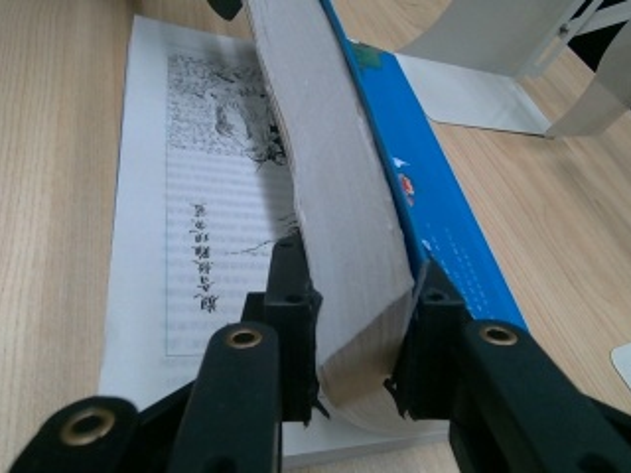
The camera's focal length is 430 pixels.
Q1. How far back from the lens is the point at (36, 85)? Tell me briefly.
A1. 21.6 cm.

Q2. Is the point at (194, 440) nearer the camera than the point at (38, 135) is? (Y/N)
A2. Y

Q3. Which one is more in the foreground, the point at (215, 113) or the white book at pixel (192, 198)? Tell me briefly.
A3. The white book at pixel (192, 198), by the look of it.

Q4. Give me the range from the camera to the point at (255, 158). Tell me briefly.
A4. Roughly 23.4 cm.

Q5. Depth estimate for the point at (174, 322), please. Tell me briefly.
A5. About 16.7 cm from the camera.

